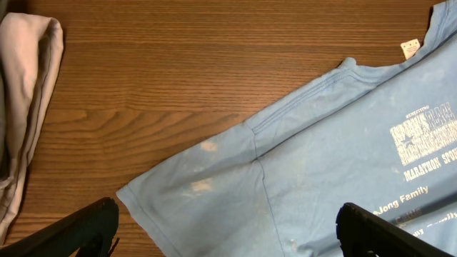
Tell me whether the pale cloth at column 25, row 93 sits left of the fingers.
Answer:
Yes.
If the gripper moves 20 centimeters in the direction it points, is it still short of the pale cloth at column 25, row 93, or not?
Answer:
No.
